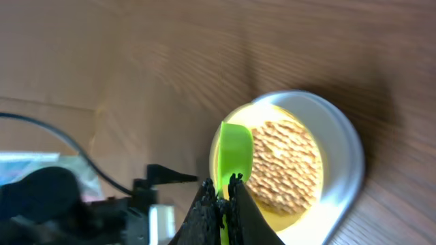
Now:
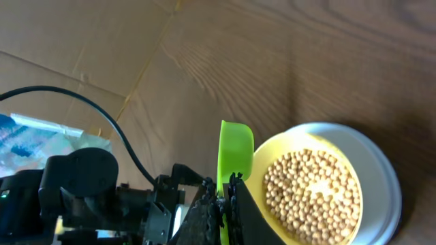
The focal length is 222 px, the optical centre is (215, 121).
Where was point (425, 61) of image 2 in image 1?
[362, 12]
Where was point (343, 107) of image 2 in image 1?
[299, 73]
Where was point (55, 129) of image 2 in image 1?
[26, 159]
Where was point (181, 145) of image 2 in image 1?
[157, 146]
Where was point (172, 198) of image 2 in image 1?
[144, 200]
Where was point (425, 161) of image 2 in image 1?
[378, 109]
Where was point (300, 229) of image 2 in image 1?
[277, 200]
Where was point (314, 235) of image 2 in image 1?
[290, 204]
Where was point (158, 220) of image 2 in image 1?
[135, 226]
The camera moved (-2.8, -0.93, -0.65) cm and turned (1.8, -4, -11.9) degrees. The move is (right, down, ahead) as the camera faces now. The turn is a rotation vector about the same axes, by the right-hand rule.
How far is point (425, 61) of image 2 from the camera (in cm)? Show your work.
Match in image 1: (362, 12)
Lens distortion: small
Without the rotation = (362, 12) rotated by (-1.8, 4, 11.9) degrees = (403, 50)
Parallax in x = 403 − 425 = -22 px
Pixels from centre = 403 − 215 = 188 px
Depth = (focal length × move right − pixels from centre × move ahead) ÷ parallax = (222 × (-2.8) − 188 × (-0.65)) ÷ (-22) = (-621.6 − (-122.2)) ÷ (-22) = -499.4 ÷ (-22) = 22.7 cm
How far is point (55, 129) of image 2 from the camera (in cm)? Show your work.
Match in image 1: (26, 159)
Lens distortion: small
Without the rotation = (26, 159) rotated by (-1.8, 4, 11.9) degrees = (47, 128)
Parallax in x = 47 − 55 = -8 px, too small to triangulate
Depth by eye ≈ 87.5 cm
